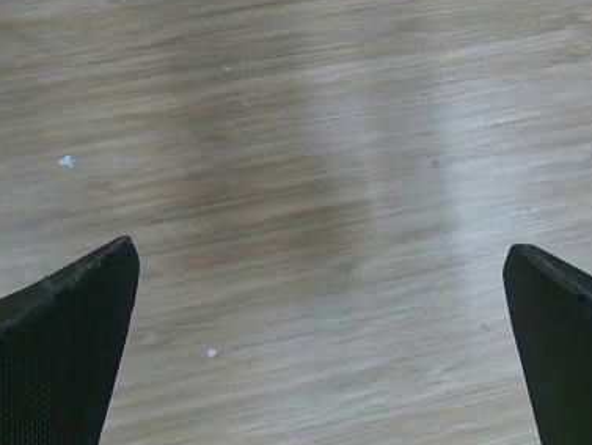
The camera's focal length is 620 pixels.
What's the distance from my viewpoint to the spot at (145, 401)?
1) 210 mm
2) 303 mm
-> 1)
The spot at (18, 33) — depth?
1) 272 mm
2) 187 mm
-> 2)
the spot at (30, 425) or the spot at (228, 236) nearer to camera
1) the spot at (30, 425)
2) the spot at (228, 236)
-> 1)
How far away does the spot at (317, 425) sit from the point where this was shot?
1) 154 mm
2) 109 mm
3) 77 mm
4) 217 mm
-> 4)
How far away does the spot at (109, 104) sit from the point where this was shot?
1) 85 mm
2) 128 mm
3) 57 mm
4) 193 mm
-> 4)
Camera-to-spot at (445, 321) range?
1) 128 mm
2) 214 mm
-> 2)
